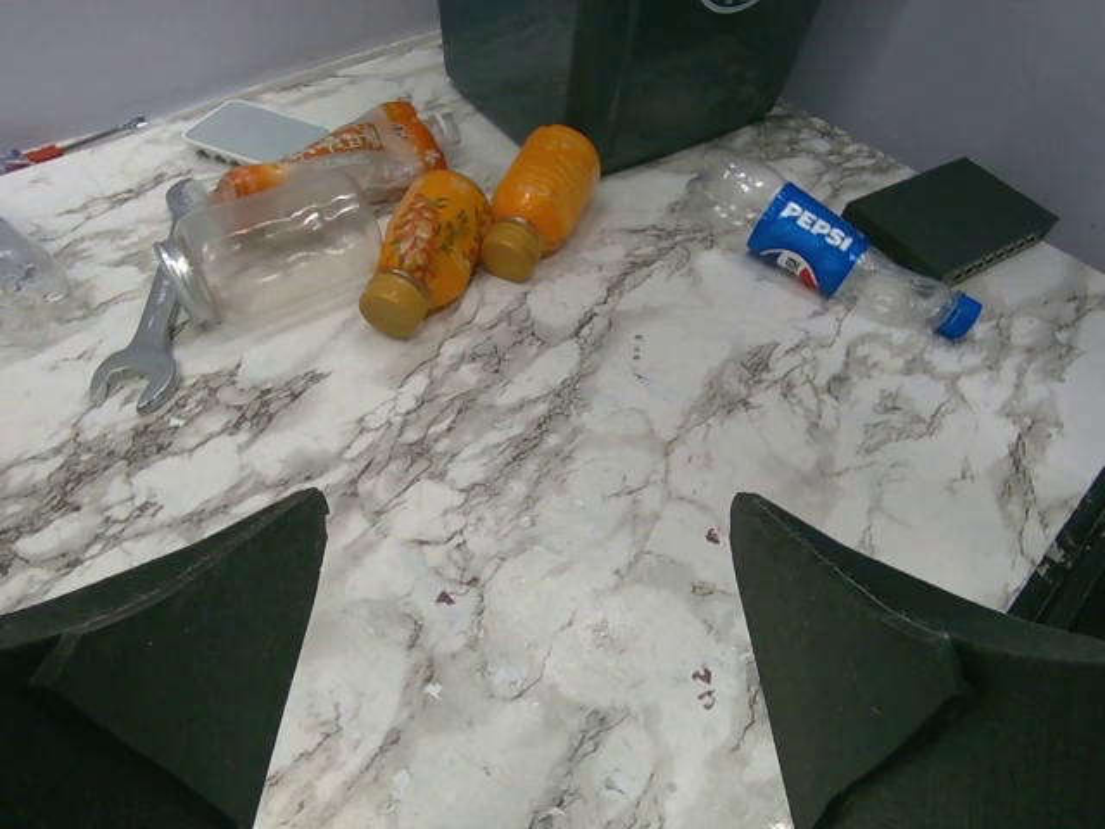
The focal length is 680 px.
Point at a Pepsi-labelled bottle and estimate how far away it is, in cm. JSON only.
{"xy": [746, 202], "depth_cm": 54.2}
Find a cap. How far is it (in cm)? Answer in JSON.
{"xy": [392, 303], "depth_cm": 42.1}
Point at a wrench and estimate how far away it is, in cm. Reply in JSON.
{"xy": [147, 358], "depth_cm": 41.5}
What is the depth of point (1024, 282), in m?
0.55
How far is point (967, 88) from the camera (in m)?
0.59
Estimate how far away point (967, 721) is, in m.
0.06
